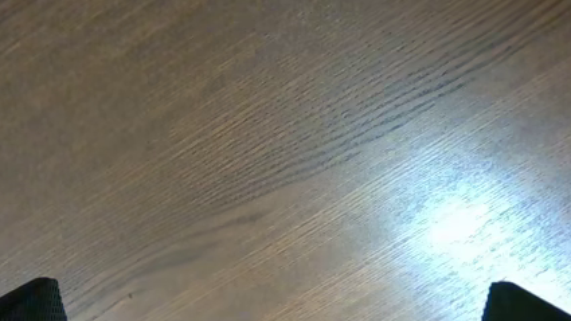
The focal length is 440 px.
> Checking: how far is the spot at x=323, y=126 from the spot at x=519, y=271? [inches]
Approximately 7.8 in.
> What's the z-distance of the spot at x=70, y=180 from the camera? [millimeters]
Approximately 267 mm.
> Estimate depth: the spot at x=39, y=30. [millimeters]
Approximately 240 mm.
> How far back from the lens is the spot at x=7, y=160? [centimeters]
Approximately 25.8 cm.
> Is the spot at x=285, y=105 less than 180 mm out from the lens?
Nope.
